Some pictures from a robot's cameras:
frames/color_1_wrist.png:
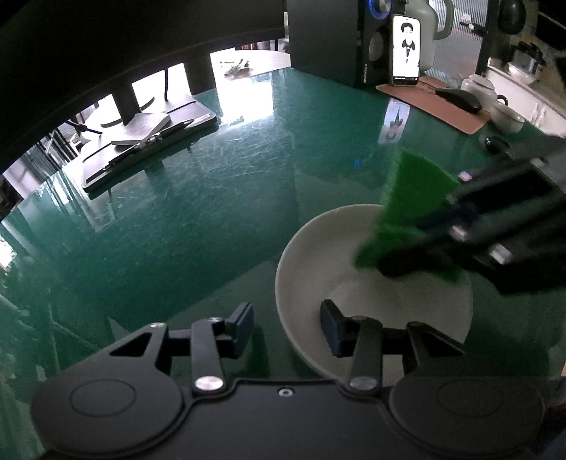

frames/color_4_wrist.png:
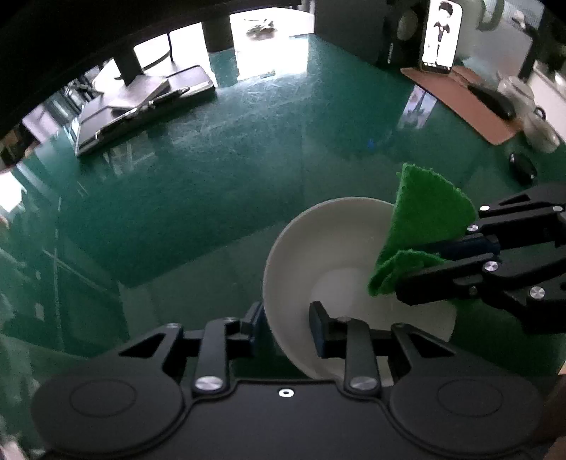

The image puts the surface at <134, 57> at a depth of 0.280 m.
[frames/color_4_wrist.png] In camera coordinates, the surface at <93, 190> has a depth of 0.238 m.
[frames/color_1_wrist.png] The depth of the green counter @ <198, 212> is 0.240 m.
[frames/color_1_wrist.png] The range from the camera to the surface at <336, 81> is 0.437 m.
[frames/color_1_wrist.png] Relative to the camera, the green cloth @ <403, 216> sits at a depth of 0.148 m.
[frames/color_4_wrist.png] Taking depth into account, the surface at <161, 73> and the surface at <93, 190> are 0.241 m apart.
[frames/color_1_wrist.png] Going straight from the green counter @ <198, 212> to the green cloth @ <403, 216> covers 0.181 m.
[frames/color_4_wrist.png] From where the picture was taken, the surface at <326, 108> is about 0.281 m away.
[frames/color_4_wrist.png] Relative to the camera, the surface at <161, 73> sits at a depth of 0.331 m.
